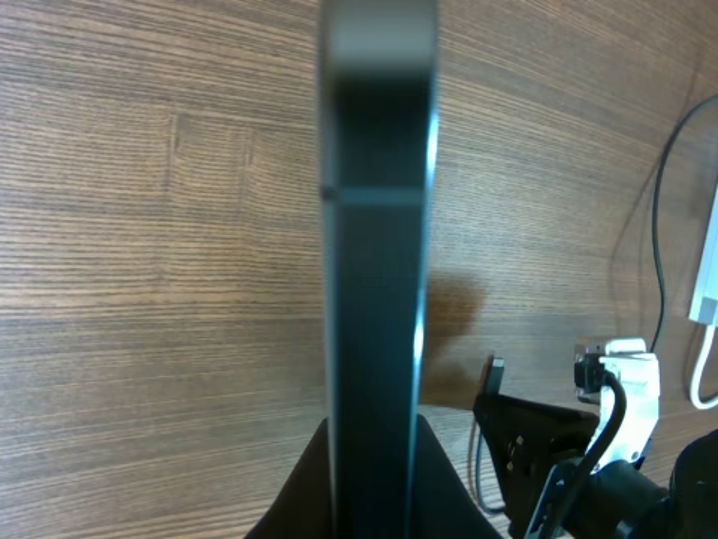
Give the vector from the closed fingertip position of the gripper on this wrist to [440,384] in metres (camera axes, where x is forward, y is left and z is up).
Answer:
(0.260, -0.058, -0.050)

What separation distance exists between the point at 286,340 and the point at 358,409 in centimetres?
24.0

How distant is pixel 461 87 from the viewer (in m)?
0.300

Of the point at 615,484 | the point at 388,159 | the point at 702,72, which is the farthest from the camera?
the point at 702,72

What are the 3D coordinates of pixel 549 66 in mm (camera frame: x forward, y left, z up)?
(329, -132, 140)

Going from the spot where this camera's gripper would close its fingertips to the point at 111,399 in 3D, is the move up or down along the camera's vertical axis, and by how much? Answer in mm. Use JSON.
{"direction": "down", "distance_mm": 32}

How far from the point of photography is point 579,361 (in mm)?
290

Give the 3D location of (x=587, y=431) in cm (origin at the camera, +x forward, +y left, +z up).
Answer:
(29.3, -14.1, -10.0)

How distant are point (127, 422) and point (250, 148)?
0.158 metres

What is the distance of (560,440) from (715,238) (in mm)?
320

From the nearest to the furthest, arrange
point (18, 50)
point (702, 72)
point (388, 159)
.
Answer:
point (388, 159) < point (18, 50) < point (702, 72)

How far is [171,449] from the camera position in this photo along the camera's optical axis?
0.273 meters

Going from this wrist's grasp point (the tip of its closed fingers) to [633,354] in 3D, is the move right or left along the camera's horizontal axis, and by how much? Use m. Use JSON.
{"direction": "right", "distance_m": 0.163}

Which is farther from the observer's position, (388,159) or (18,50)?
(18,50)

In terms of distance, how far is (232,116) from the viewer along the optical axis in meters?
0.244

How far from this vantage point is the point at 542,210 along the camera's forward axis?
0.359m

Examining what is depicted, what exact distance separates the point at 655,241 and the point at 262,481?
393mm

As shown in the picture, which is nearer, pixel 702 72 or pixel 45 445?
pixel 45 445

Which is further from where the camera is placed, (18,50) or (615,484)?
(615,484)

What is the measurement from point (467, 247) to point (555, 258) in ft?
0.303

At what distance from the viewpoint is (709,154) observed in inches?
17.50

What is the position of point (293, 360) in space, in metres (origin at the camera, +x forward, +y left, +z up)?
(0.294, 0.039, -0.055)

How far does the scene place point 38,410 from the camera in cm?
23.7

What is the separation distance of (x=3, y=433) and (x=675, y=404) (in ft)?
2.014

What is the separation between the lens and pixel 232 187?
25.2 centimetres

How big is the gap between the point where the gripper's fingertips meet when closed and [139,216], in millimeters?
187

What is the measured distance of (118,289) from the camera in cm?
24.0
